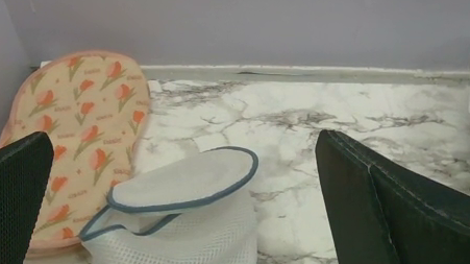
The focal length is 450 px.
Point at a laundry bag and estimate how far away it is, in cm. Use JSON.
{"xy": [169, 239], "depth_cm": 42.4}
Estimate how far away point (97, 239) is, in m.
0.384
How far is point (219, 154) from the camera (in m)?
0.519
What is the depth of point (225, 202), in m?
0.458
